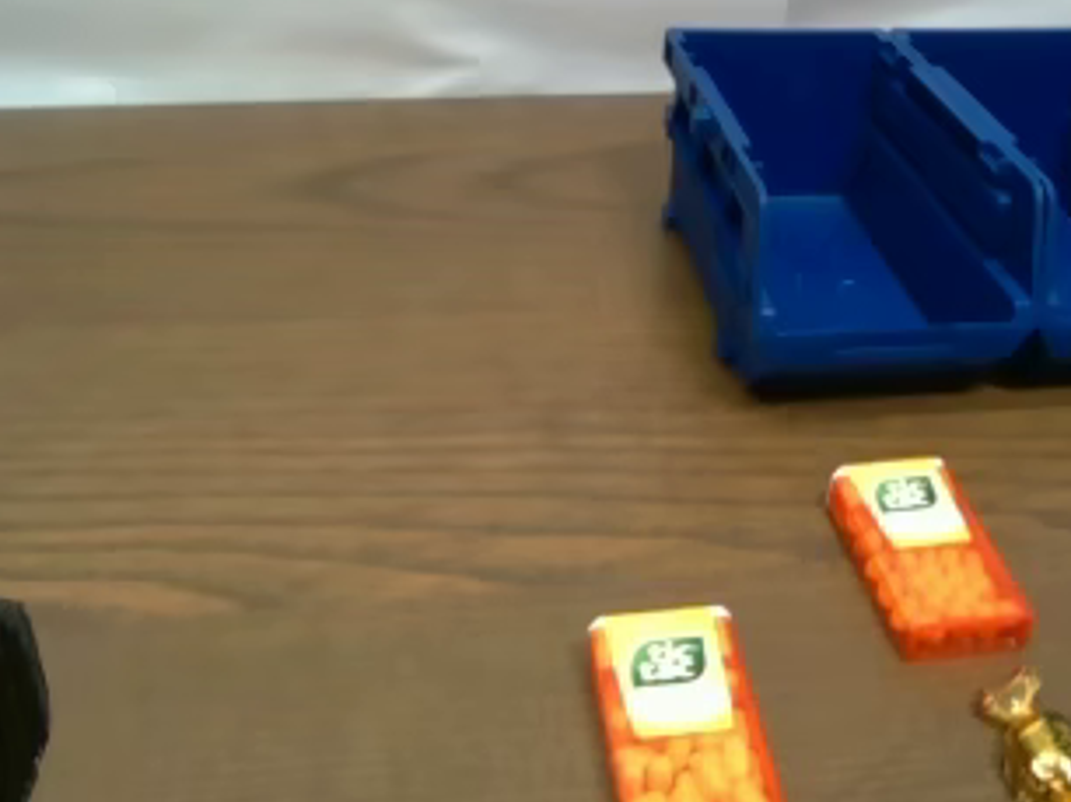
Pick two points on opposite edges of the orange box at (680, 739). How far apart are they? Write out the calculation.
Physical span ≈ 3.9 cm
Edges: (606, 753), (761, 725)
Apparent span = √((761 - 606)² + (753 - 725)²) = 158 px
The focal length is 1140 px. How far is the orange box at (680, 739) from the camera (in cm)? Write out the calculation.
Depth = focal length × physical span / apparent span = 1140 × 3.9 / 158 = 28.1 cm
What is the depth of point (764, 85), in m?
0.504
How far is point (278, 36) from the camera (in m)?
0.598
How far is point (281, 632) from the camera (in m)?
0.312
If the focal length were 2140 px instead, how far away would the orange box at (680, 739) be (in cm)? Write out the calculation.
Depth = focal length × physical span / apparent span = 2140 × 3.9 / 158 = 52.8 cm
